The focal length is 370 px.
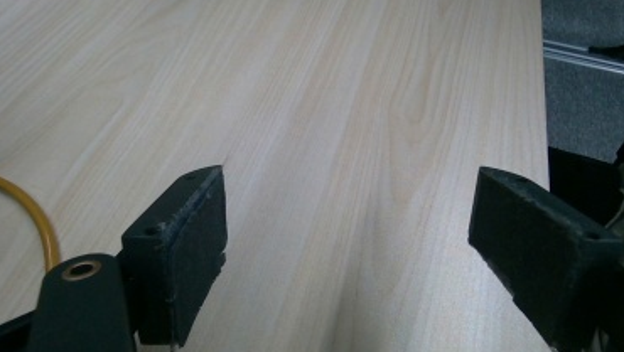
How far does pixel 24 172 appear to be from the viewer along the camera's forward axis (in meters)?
0.183

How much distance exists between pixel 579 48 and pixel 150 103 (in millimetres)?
1471

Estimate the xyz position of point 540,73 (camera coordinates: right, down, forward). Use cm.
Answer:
(14.2, -6.4, 22.2)

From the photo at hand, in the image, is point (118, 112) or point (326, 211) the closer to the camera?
point (326, 211)

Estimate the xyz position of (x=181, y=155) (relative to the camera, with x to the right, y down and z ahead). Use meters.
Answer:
(-0.067, -0.010, 0.189)

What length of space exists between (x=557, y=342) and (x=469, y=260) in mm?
92

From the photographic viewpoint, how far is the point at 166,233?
6.9 centimetres

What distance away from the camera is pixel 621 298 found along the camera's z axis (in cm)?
6.6

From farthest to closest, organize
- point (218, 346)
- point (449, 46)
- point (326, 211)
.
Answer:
point (449, 46) → point (326, 211) → point (218, 346)

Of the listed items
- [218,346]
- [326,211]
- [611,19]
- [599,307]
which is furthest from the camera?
[611,19]

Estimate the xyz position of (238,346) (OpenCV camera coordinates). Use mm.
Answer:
(-28, 66, 143)

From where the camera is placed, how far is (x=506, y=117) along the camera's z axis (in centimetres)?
20.4

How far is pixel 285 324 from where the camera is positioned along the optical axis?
0.148 metres

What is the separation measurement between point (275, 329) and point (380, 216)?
0.068m

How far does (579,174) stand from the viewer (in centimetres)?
35.0

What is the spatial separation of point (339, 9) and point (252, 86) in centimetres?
9.3

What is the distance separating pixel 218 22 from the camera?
245 millimetres

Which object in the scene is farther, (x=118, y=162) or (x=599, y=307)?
(x=118, y=162)

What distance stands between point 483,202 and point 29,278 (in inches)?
7.02

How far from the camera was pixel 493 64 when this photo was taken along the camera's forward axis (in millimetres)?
226

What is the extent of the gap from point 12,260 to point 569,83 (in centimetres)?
139.1

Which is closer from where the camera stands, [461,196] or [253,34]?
[461,196]

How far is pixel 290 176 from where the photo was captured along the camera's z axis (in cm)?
18.3
